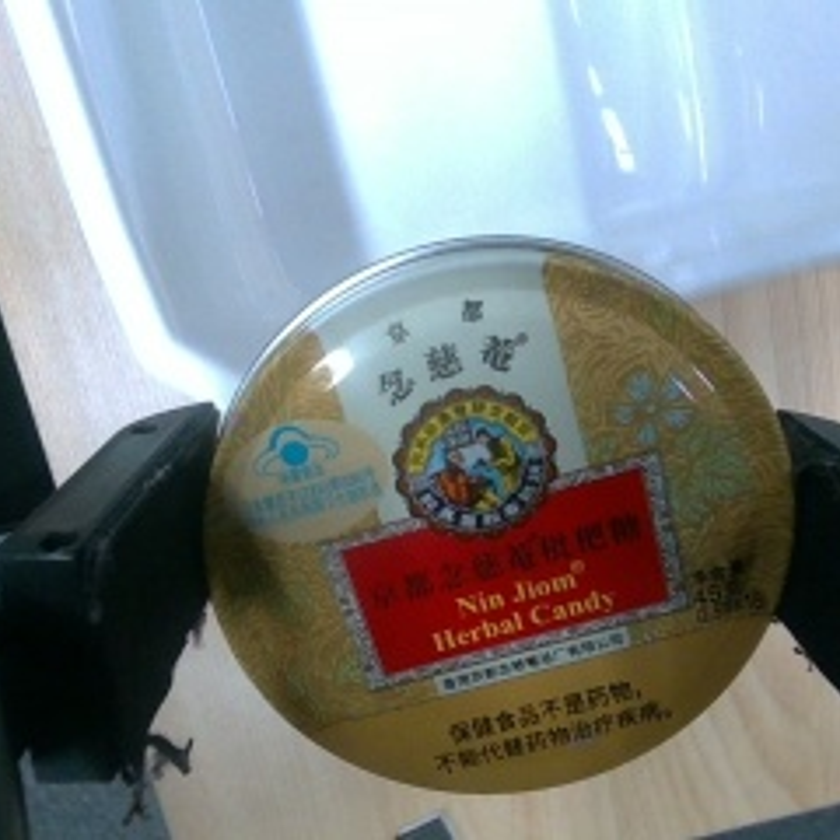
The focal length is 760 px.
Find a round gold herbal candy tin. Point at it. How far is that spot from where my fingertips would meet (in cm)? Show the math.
Where the fingertips would meet: at (472, 463), depth ≈ 11.2 cm
Round gold herbal candy tin: at (502, 505), depth ≈ 8.4 cm
Ahead = object depth - fingertip depth = 8.4 - 11.2 = -2.8 cm
Right of the fingertips ≈ 0.1 cm
Down from the fingertips ≈ 0.3 cm
Straight-line distance = √(ahead² + right² + down²) = √((-2.8)² + 0.1² + 0.3²) = 2.8 cm
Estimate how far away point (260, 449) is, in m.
0.083
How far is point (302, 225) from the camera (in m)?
0.250
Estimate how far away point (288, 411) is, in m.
0.082
